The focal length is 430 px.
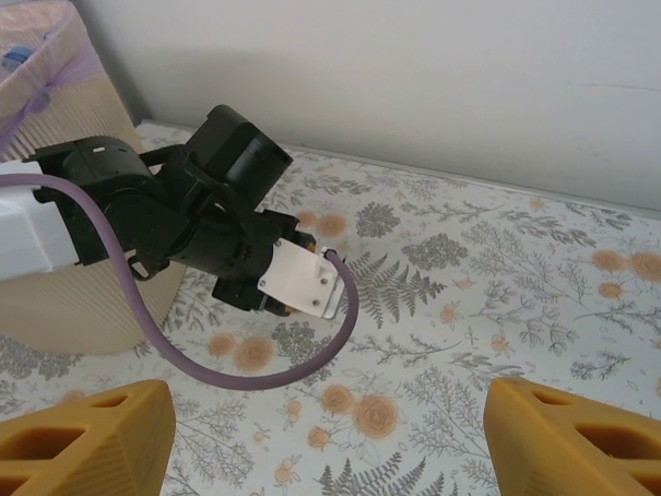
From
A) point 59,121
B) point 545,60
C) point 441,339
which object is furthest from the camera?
point 545,60

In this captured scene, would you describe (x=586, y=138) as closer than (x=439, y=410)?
No

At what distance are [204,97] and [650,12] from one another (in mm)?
654

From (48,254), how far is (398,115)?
1.607 ft

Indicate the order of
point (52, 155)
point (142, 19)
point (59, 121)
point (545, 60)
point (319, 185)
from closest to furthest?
point (52, 155), point (59, 121), point (545, 60), point (319, 185), point (142, 19)

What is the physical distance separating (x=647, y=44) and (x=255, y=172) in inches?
16.04

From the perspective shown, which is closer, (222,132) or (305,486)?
(222,132)

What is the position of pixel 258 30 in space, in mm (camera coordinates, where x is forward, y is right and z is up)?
(613, -104, 314)

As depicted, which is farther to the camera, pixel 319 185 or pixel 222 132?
pixel 319 185

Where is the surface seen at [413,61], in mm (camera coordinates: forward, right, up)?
(544, 106, 237)

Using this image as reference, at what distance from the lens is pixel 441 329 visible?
44.9 centimetres

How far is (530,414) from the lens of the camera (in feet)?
0.25

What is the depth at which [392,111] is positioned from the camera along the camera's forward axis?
2.020ft

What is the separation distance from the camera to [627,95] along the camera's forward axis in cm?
46.2

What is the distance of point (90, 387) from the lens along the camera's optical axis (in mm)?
475

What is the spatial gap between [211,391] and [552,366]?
0.34m

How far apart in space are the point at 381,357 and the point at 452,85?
0.35m

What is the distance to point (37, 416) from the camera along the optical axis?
2.88 inches

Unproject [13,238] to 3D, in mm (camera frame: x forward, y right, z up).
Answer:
(240, -180, 5)

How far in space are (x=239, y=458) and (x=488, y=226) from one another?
0.38m

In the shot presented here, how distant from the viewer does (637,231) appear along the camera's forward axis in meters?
0.48

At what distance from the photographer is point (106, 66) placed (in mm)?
841

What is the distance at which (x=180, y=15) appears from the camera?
661mm
